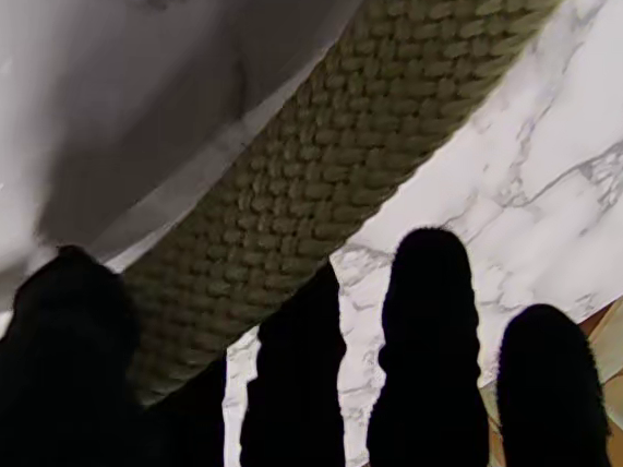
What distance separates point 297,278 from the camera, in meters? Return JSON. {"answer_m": 0.109}
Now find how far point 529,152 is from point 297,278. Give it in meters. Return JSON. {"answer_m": 0.129}
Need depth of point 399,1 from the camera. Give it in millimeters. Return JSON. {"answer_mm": 101}
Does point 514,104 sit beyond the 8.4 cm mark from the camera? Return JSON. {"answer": true}
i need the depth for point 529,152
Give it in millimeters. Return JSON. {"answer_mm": 207}
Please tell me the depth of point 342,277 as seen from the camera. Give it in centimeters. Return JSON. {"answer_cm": 20.2}
